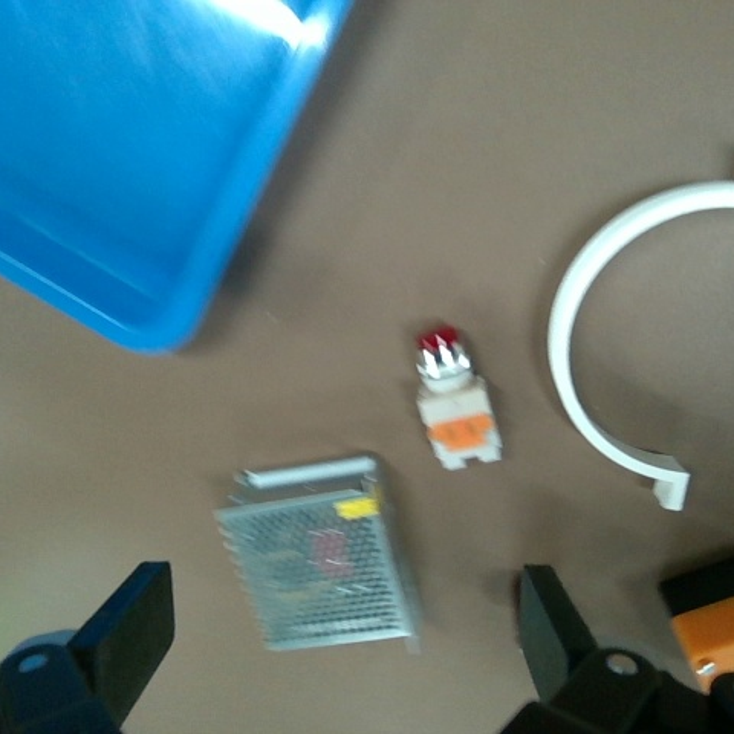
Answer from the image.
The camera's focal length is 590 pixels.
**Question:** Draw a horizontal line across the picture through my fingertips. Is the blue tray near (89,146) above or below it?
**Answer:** above

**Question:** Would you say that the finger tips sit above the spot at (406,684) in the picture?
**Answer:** yes

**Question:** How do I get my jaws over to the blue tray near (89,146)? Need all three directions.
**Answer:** left: 15.9 centimetres, up: 17.7 centimetres, forward: 18.9 centimetres

